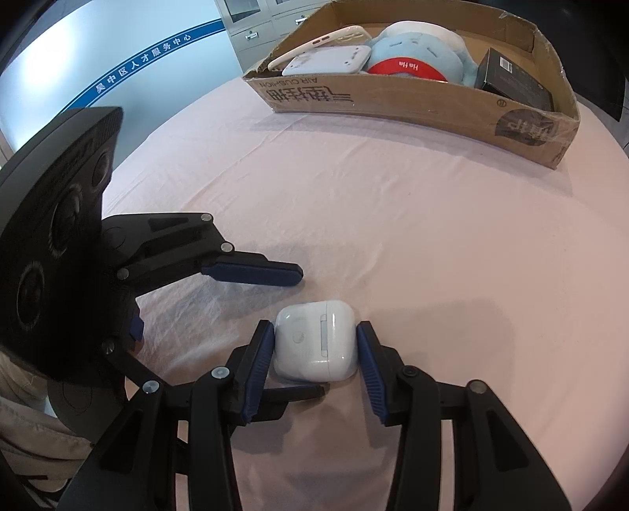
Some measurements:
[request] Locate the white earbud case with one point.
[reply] <317, 340>
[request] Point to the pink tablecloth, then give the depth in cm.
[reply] <393, 220>, 15 cm
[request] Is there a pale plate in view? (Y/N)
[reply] N
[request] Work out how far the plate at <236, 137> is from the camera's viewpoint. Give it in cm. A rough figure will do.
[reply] not found
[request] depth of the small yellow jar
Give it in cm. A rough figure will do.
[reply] not in the image
